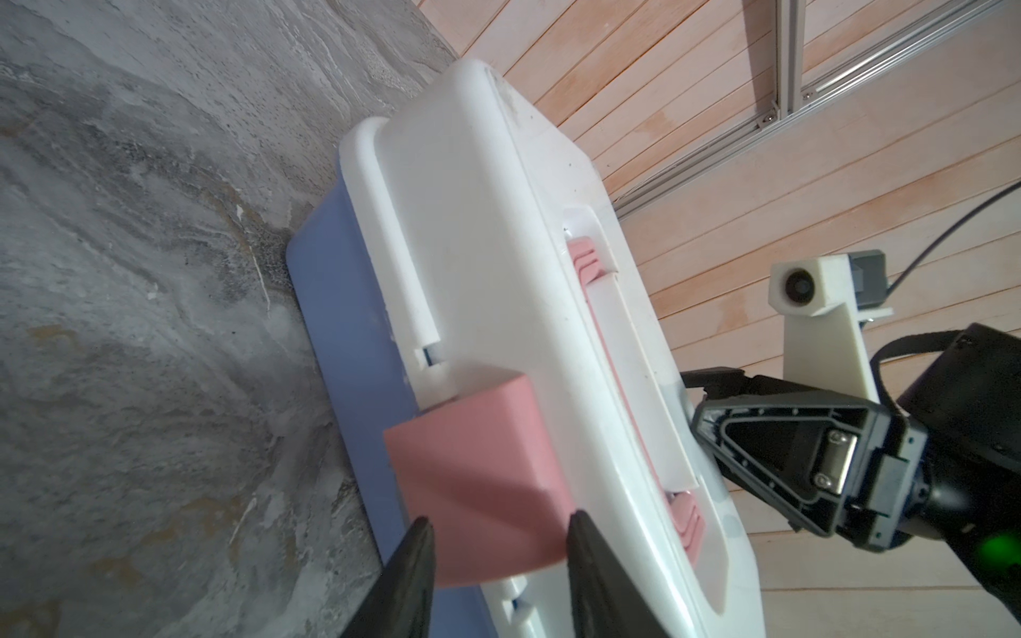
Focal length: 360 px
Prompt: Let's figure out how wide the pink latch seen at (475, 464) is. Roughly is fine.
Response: About 4cm

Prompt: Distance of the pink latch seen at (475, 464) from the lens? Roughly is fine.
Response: About 10cm

